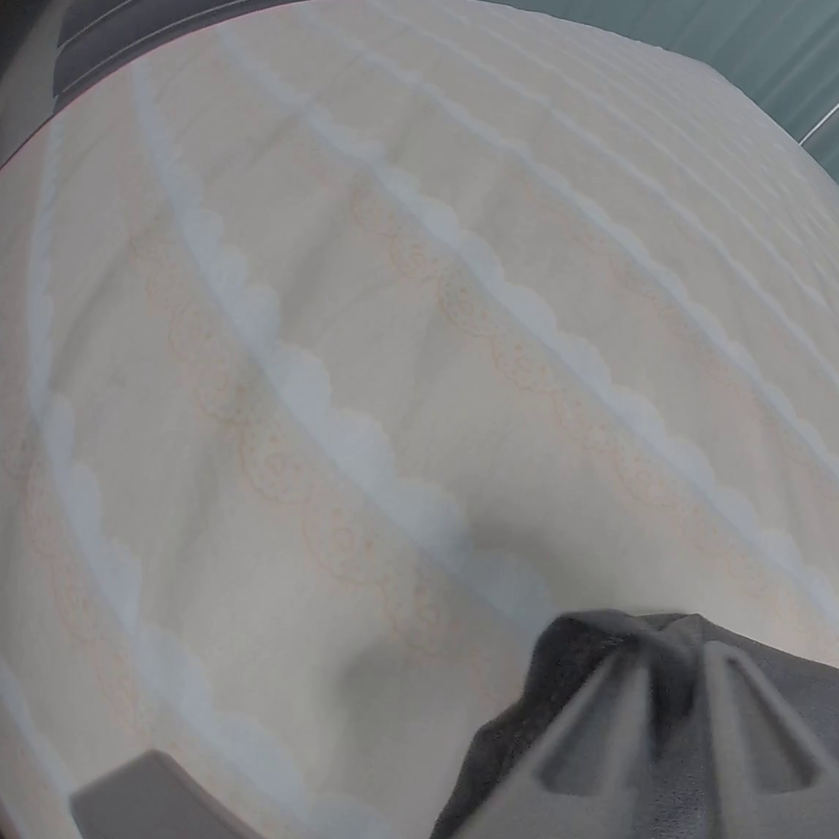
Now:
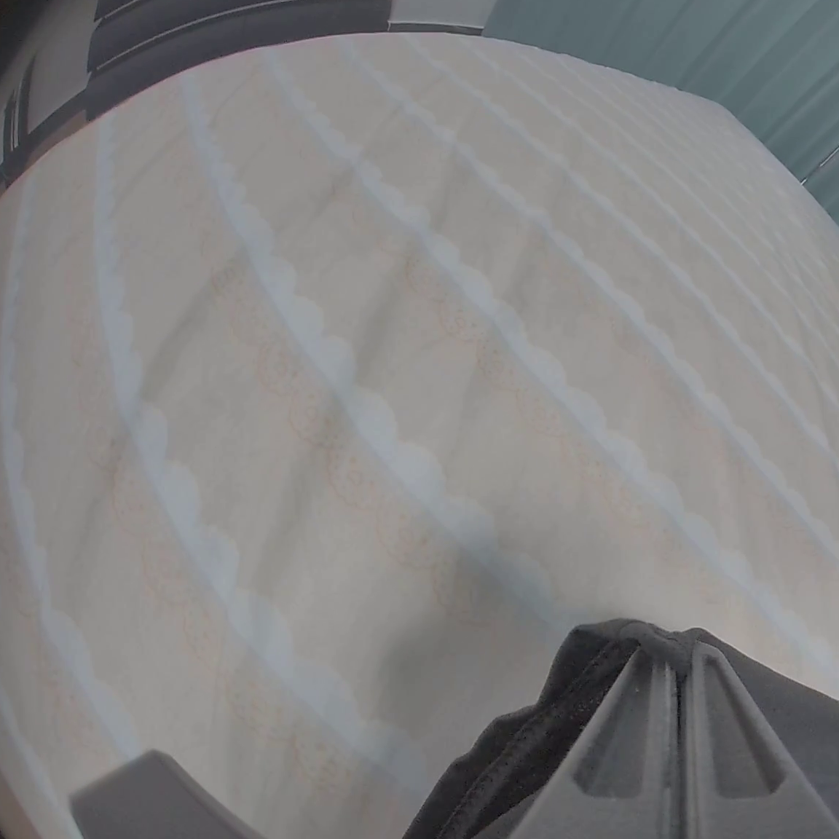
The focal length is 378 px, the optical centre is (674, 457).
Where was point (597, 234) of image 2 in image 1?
[587, 169]
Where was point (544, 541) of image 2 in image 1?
[536, 534]
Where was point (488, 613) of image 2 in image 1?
[463, 640]
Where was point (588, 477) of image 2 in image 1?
[591, 444]
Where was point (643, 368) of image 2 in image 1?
[652, 311]
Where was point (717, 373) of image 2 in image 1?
[738, 320]
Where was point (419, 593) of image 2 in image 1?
[366, 619]
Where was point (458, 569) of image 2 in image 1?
[417, 582]
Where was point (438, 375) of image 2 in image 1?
[386, 321]
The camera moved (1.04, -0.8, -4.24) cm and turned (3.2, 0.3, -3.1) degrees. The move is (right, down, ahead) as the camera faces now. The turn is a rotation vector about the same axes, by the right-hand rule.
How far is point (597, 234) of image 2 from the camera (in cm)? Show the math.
Same point in image 1: (587, 169)
Lens distortion: too large to triangulate
Estimated depth ≈ 24.5 cm
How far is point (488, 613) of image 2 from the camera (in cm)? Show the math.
Same point in image 1: (463, 640)
Lens distortion: too large to triangulate
Estimated depth ≈ 12.4 cm
